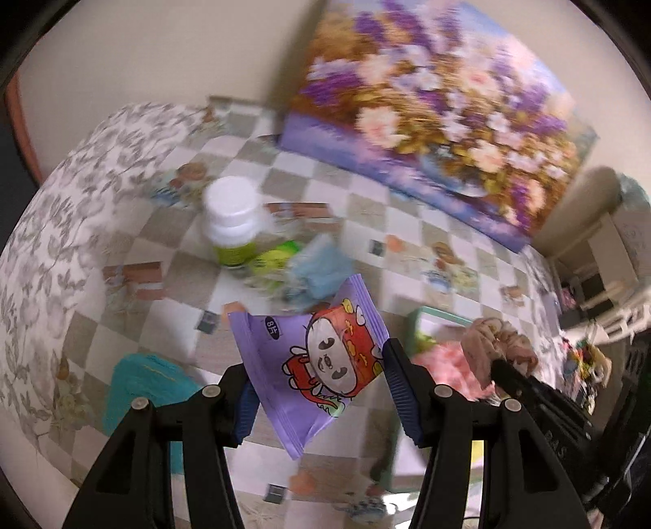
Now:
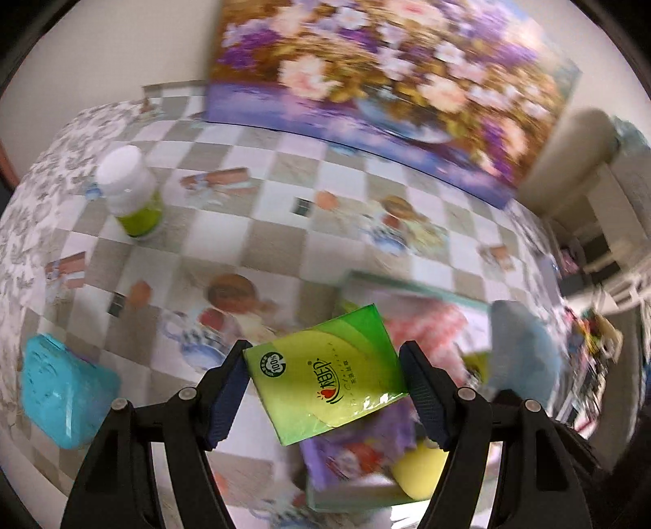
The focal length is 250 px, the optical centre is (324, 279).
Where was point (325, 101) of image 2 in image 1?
[393, 151]
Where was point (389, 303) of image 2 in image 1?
[440, 332]
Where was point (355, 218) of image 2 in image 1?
[415, 261]
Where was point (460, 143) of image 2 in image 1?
[493, 199]
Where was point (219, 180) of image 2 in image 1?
[303, 212]
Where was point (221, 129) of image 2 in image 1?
[295, 158]
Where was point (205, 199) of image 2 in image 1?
[293, 229]
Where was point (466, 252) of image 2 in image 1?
[491, 291]
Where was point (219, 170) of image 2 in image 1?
[302, 202]
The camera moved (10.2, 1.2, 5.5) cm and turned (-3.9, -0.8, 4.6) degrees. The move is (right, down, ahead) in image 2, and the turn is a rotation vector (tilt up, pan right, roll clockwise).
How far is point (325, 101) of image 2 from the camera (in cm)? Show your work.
Match in image 1: (393, 151)
Lens distortion: too large to triangulate
Estimated depth ~ 30.3 cm
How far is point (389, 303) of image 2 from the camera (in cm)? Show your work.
Match in image 1: (440, 332)
Lens distortion: too large to triangulate
Estimated depth ~ 26.6 cm
